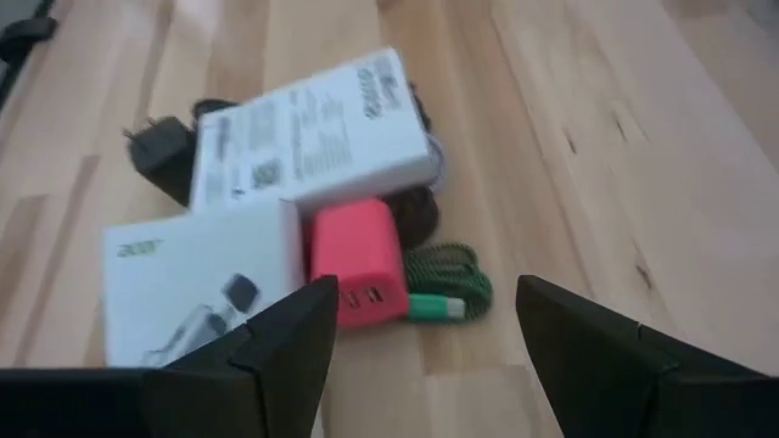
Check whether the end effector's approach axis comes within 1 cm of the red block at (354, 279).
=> No.
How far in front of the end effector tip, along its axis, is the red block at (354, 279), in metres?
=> The red block at (354, 279): 0.03 m.
